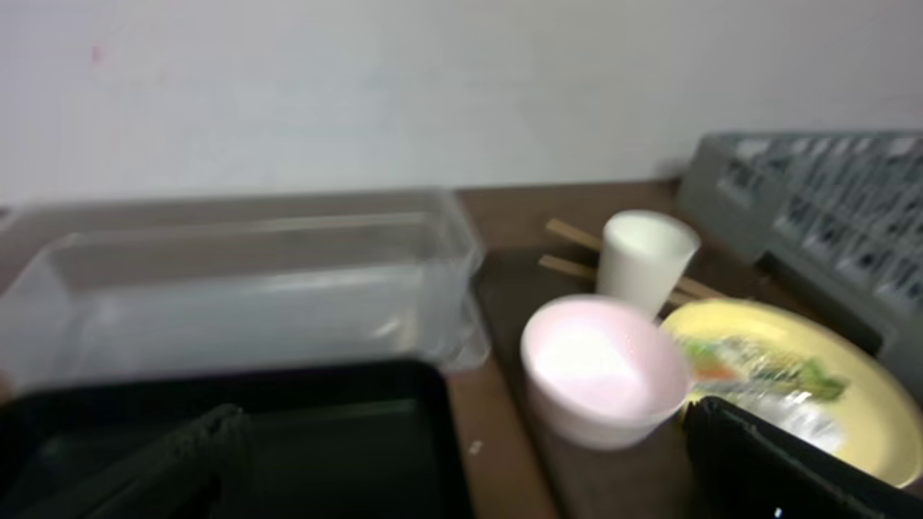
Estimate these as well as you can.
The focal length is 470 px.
### The black tray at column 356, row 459 — how much sideways and how much up or down to line up?
Lining up the fingers on the black tray means moving them 7.0 centimeters to the left and 17.7 centimeters down.

### How far is the yellow plate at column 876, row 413 laterally from where the fingertips are?
The left/right displacement of the yellow plate relative to the tool tip is 31.7 centimeters to the right.

### How far away along the pointing direction is the black tray from the gripper fingertips?
Along the tool axis, the black tray sits beyond the tool tip by 14.4 centimeters.

### Given the gripper's current pointing direction, how far ahead of the fingertips is the yellow plate?
The fingertips would come level with the yellow plate after a forward move of 19.9 centimeters.

